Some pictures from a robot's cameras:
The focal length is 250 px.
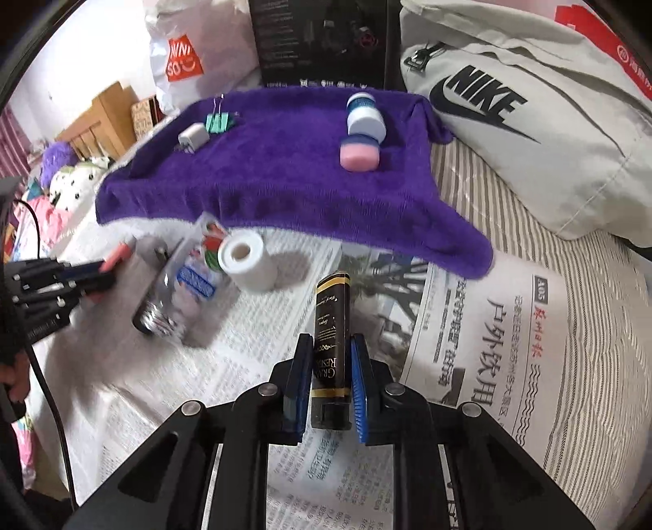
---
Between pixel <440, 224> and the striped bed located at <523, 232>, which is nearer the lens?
Pixel <440, 224>

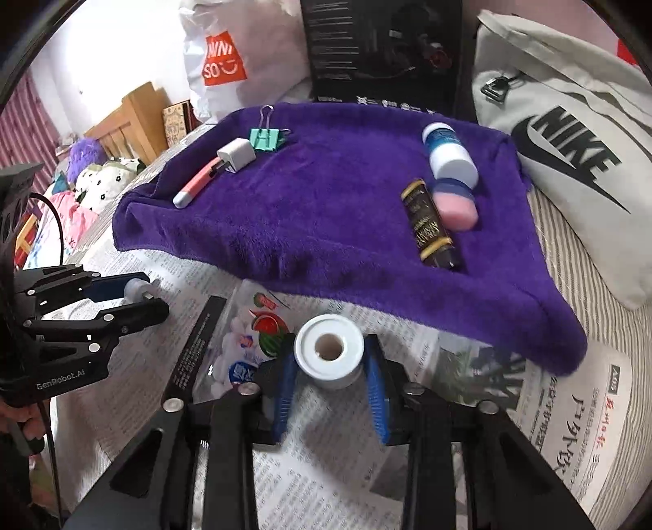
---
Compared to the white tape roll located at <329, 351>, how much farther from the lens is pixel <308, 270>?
2.2 centimetres

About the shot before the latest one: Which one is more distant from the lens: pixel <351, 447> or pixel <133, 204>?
Pixel <133, 204>

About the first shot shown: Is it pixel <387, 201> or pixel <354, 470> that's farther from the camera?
Pixel <387, 201>

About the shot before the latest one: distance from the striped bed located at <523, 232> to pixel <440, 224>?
11.4 centimetres

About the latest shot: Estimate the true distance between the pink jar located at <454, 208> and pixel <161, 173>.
27.7 centimetres

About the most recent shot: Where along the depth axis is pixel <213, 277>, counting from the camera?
16.5 centimetres

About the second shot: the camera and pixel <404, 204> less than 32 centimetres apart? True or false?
True

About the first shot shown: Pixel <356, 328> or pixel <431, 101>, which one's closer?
Pixel <356, 328>

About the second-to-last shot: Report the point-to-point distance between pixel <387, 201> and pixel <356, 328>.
7.5 centimetres

